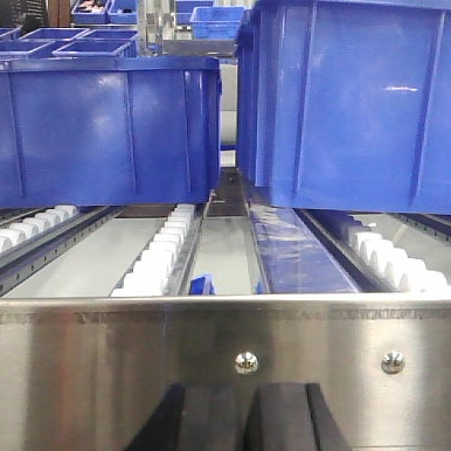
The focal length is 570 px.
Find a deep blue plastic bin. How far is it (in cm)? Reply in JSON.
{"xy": [96, 129], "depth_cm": 69.0}
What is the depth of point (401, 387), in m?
0.231
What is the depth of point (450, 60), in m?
0.456
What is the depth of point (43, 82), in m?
0.669
